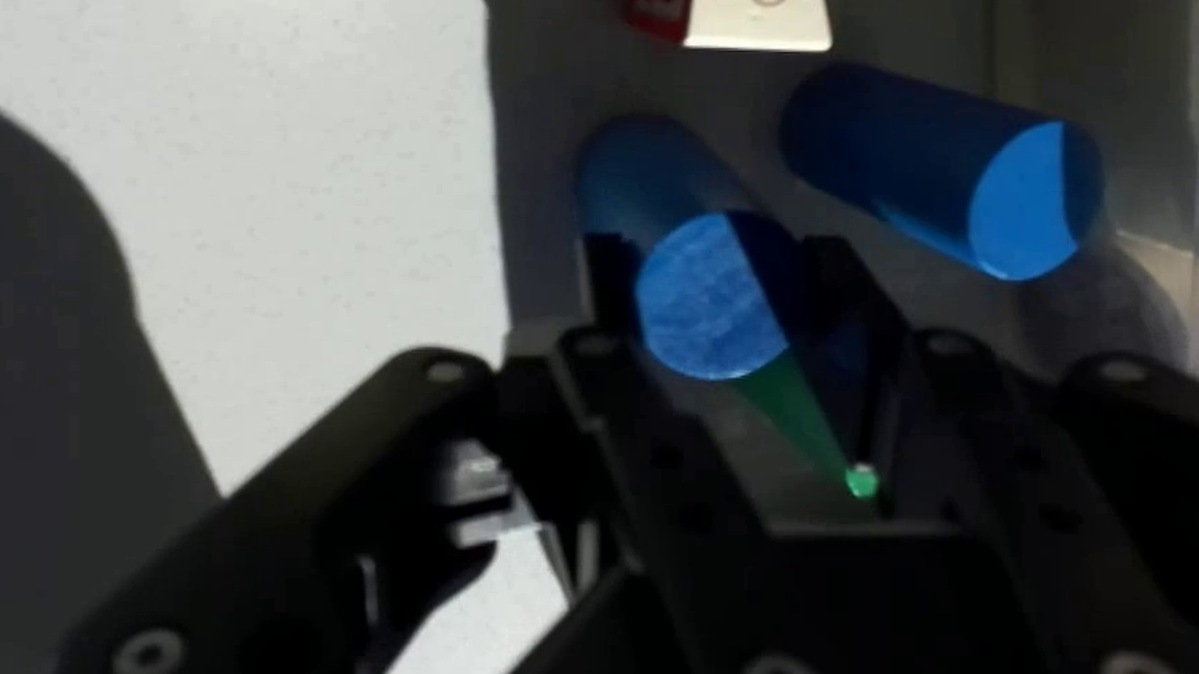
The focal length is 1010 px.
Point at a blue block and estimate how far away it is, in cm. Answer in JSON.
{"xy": [967, 169], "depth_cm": 17.2}
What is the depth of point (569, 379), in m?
0.120
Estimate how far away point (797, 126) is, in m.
0.217
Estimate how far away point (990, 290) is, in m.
0.251
